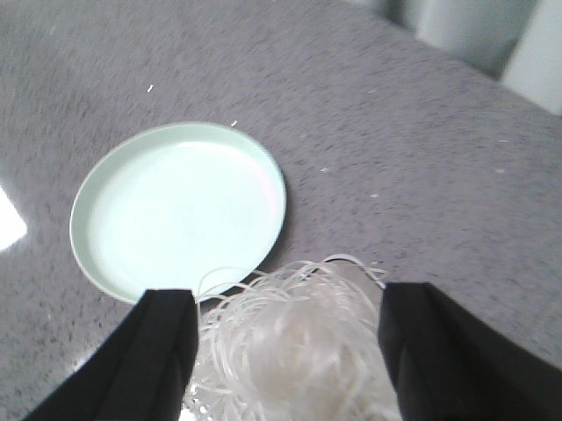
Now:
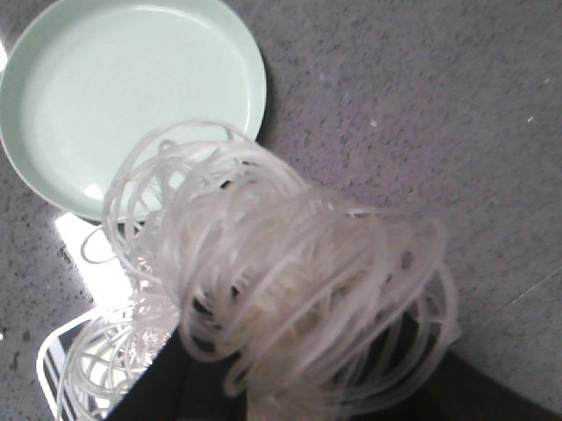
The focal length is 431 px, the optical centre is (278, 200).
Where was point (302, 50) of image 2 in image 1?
[304, 153]
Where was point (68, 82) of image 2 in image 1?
[122, 209]
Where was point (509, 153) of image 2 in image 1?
[492, 199]
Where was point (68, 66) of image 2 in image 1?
[120, 198]
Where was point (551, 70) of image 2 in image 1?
[504, 133]
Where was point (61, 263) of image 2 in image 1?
hidden
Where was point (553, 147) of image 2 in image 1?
[526, 188]
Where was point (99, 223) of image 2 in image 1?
hidden
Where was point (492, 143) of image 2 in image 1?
[475, 193]
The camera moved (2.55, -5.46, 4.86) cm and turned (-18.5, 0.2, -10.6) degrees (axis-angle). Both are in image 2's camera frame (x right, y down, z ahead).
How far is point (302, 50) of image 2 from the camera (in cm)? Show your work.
Same point in image 1: (304, 153)
Lens distortion: small
Without the rotation = (304, 153) rotated by (18.5, -0.2, 10.6) degrees = (327, 9)
Parallax in y = 9 - 50 = -41 px
Pixels from centre = 9 - 200 = -191 px
Depth = (focal length * move down - pixels from centre * move ahead) / parallax = (431 * (-5.46) - (-191) * 4.86) / (-41) = (-2353.26 - (-928.26)) / (-41) = -1425 / (-41) = 34.8 cm
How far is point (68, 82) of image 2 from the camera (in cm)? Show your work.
Same point in image 1: (122, 209)
Lens distortion: small
Without the rotation = (122, 209) rotated by (18.5, -0.2, 10.6) degrees = (126, 35)
Parallax in x = 126 - 68 = 58 px
Pixels from centre = 126 - 278 = -152 px
Depth = (focal length * move right - pixels from centre * move ahead) / parallax = (431 * 2.55 - (-152) * 4.86) / 58 = (1099.05 - (-738.72)) / 58 = 1837.77 / 58 = 31.7 cm
